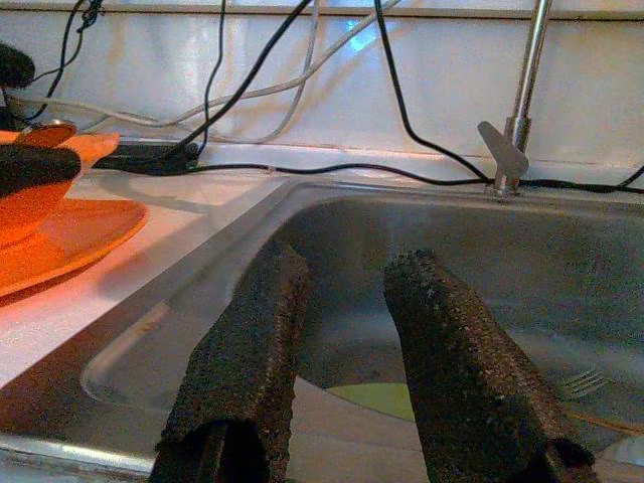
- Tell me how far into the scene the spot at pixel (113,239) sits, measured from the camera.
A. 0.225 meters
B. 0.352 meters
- A. 0.225 meters
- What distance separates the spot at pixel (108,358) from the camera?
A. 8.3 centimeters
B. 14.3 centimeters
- B. 14.3 centimeters
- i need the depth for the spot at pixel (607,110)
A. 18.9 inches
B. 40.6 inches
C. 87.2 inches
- A. 18.9 inches
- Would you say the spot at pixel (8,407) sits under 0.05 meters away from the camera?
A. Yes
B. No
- B. No
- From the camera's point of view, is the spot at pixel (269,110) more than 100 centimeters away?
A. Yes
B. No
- B. No
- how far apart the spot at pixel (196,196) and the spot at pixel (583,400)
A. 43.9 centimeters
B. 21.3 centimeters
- A. 43.9 centimeters
